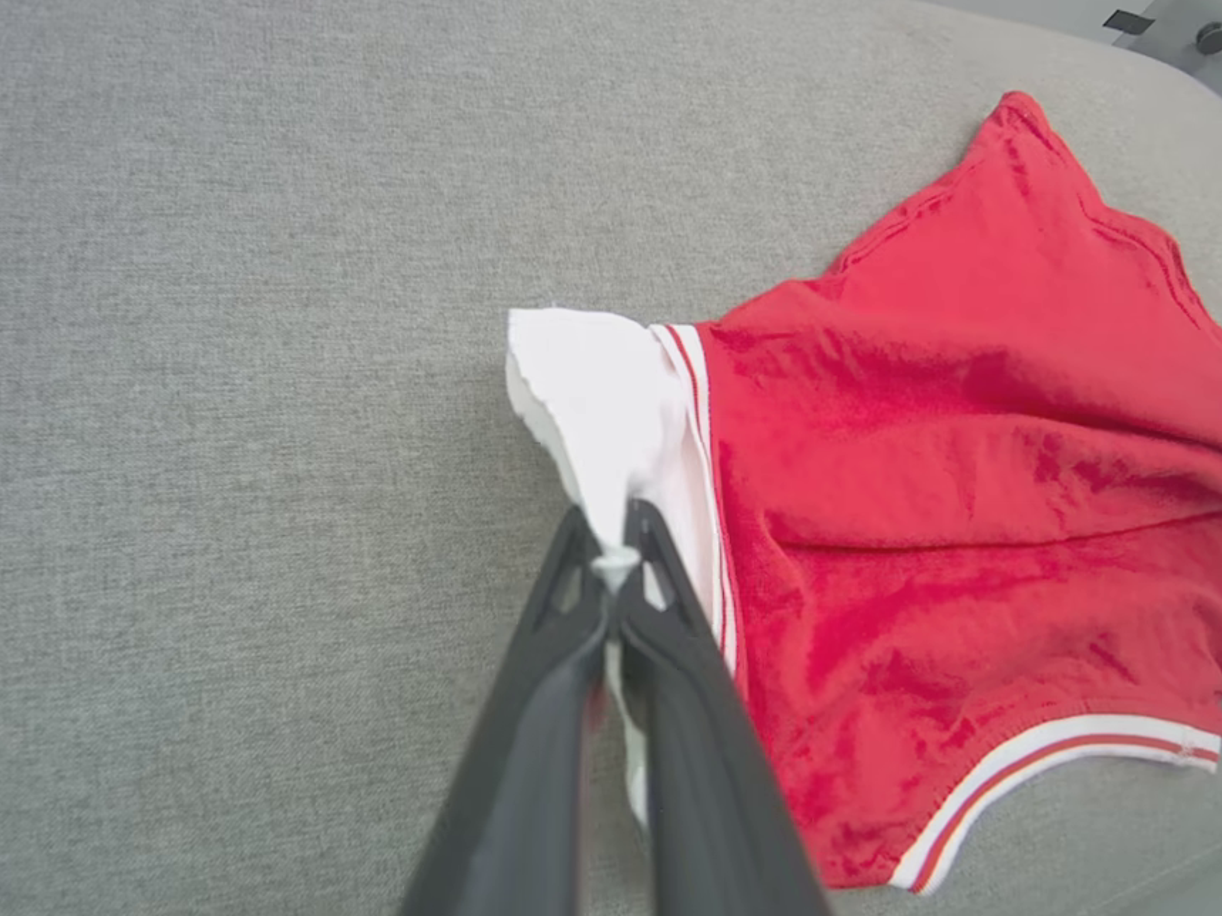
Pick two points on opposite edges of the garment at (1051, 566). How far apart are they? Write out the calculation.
Actual span ≈ 22.6 cm
Endpoints: (859, 238), (1166, 762)
Span in pixels = √((1166 − 859)² + (762 − 238)²) = 607 px
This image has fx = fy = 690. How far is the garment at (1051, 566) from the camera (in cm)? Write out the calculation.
Depth = focal length × actual span / span in pixels = 690 × 22.6 / 607 = 25.7 cm
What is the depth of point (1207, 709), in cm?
24.8
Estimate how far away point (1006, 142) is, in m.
0.339
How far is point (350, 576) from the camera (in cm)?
18.7
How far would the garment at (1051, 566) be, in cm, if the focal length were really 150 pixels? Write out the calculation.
Depth = focal length × actual span / span in pixels = 150 × 22.6 / 607 = 5.6 cm
